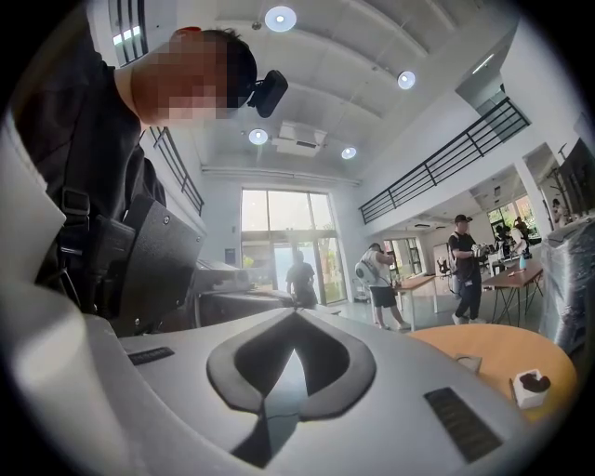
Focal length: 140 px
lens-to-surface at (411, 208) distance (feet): 13.5
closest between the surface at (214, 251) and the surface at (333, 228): surface at (214, 251)
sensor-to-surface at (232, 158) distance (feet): 16.5
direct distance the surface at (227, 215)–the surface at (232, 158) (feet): 8.0
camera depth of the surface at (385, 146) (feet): 16.0
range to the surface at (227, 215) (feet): 15.4
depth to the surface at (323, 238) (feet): 19.9
